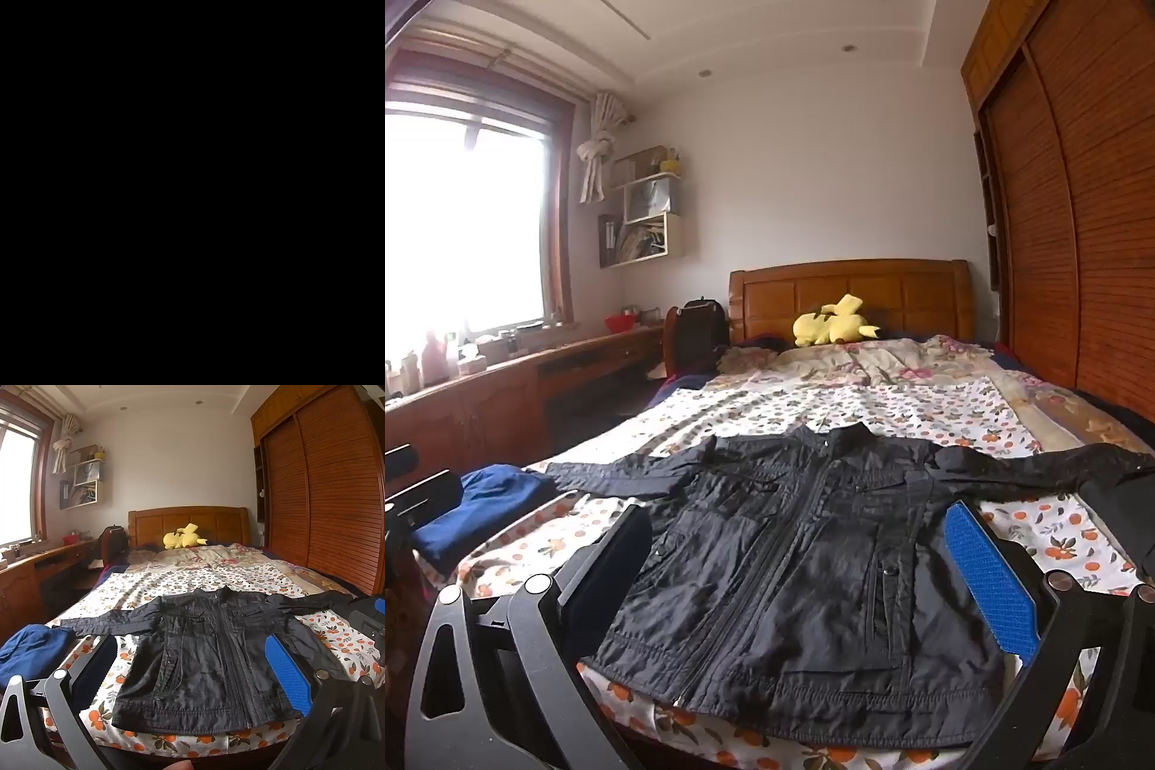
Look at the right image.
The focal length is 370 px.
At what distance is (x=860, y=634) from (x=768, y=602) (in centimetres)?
10.9

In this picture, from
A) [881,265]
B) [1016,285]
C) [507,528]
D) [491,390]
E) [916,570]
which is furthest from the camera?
[881,265]

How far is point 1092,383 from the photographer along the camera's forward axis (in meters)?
0.793

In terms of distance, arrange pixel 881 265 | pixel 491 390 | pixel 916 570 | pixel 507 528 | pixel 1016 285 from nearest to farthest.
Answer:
pixel 916 570 → pixel 507 528 → pixel 491 390 → pixel 1016 285 → pixel 881 265

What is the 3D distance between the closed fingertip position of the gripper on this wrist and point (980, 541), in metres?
0.065

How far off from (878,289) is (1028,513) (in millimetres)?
1783

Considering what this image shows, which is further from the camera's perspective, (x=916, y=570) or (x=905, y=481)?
(x=905, y=481)

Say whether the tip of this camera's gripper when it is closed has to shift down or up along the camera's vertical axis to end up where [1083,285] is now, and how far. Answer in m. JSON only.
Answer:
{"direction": "up", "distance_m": 0.381}

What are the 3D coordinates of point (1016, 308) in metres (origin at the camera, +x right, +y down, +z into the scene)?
(1.173, -0.388, 1.430)

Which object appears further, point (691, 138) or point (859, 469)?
point (691, 138)

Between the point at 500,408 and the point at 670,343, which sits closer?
the point at 500,408

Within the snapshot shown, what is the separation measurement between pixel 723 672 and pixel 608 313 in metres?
2.498

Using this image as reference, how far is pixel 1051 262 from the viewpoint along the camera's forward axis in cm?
101.9

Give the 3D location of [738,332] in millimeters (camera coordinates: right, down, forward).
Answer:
(-200, -324, 2257)

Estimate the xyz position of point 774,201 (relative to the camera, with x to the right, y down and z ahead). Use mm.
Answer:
(5, -1185, 2142)

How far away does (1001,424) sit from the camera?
741 mm

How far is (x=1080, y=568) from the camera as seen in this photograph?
10.71 inches

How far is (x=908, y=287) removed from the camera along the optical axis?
6.494ft

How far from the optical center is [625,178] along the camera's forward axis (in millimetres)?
2157

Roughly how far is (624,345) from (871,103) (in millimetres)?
2186

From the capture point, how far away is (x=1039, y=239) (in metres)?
1.082

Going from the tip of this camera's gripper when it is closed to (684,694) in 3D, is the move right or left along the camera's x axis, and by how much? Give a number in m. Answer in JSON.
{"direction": "left", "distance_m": 0.094}

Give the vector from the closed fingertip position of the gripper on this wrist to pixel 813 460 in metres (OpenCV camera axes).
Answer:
(0.074, 0.110, 0.590)

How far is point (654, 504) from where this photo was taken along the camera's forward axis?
1.882 feet

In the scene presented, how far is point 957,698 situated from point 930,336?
74.02 inches

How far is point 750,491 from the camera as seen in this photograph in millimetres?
624

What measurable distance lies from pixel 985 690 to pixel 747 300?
222.6 centimetres
